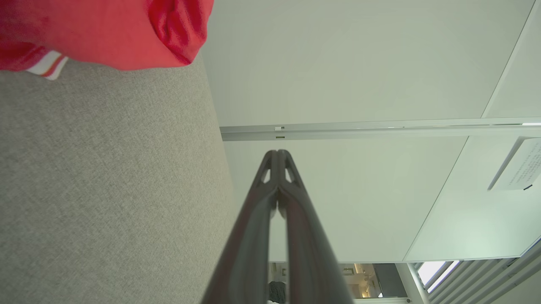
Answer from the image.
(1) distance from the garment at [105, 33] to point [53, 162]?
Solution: The 3D distance between the garment at [105, 33] and point [53, 162] comes to 9.8 cm.
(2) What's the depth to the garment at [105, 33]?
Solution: The garment at [105, 33] appears at a camera distance of 8.5 cm.
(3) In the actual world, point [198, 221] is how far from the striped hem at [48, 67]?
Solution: Measured point to point, point [198, 221] and the striped hem at [48, 67] are 25.7 cm apart.
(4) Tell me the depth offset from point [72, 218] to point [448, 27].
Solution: Compared with point [72, 218], point [448, 27] is farther from the lens by 41.0 cm.
